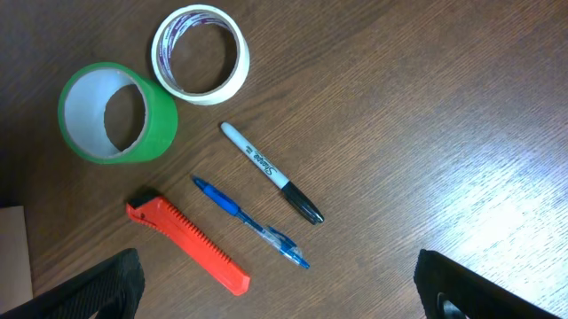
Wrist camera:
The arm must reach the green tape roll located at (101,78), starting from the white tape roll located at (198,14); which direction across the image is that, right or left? Left
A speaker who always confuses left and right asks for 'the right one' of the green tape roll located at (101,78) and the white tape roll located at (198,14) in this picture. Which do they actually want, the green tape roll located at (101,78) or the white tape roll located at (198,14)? The green tape roll
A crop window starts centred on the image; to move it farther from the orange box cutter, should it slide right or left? Right
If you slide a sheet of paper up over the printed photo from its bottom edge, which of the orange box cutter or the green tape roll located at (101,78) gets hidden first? The orange box cutter
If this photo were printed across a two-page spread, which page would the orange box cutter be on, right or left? Left
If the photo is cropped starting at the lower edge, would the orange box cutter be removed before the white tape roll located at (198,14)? Yes
